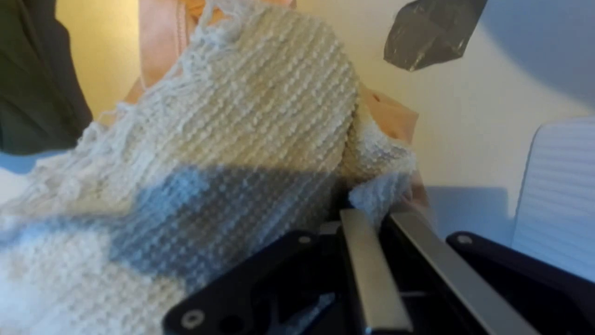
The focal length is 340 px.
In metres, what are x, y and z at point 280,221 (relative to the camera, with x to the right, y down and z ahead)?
(-0.007, 0.019, 0.126)

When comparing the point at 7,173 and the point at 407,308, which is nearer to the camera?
the point at 407,308

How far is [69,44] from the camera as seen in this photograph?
0.172m

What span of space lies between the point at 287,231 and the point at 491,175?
156 mm

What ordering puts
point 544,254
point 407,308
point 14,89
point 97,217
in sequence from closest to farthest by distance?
point 407,308 → point 97,217 → point 14,89 → point 544,254

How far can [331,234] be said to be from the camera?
123 mm

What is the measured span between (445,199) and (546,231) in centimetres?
5.8

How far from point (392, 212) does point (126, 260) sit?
9.8 centimetres

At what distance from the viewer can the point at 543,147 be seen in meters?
0.210

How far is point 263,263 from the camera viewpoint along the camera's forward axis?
10.2cm

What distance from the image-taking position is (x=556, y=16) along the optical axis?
0.666 ft

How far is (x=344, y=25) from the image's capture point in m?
0.189

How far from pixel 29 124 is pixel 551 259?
28.1 cm

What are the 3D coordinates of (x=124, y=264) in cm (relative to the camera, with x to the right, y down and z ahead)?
(-5.6, 3.1, 11.0)

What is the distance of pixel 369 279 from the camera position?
0.089 metres

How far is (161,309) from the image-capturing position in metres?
0.109

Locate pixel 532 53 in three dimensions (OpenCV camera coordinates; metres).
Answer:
(0.140, -0.070, 0.205)

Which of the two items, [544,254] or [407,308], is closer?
[407,308]

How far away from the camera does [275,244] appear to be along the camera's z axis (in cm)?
11.2

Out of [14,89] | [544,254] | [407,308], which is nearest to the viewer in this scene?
[407,308]

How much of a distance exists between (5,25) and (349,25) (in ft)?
0.516

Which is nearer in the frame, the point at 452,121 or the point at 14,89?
the point at 14,89
